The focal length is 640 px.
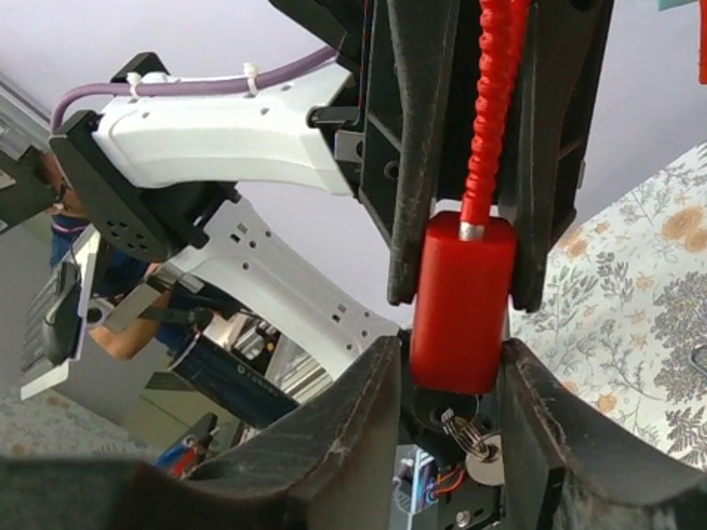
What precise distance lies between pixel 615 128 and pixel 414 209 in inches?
27.34

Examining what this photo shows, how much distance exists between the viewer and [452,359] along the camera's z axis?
12.4 cm

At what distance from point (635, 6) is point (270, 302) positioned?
0.500 m

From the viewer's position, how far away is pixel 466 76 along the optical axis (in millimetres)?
153

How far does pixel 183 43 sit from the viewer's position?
0.767 m

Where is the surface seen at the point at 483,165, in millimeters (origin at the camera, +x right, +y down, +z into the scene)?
(24, -19, 118)

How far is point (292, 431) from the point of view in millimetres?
90

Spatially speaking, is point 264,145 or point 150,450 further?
point 150,450

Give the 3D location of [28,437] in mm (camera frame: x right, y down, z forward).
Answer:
(-1054, 569, 2277)

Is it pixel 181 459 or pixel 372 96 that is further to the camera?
pixel 181 459

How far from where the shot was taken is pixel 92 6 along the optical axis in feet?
2.496

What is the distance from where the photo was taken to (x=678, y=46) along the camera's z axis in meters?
0.669

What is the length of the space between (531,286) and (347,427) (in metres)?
0.052

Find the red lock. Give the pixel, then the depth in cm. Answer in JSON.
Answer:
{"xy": [463, 299], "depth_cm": 12.0}

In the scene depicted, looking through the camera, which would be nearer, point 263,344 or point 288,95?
point 288,95

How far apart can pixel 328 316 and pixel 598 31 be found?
0.401m

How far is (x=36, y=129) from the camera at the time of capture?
0.844 m

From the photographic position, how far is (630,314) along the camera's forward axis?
22.99 inches
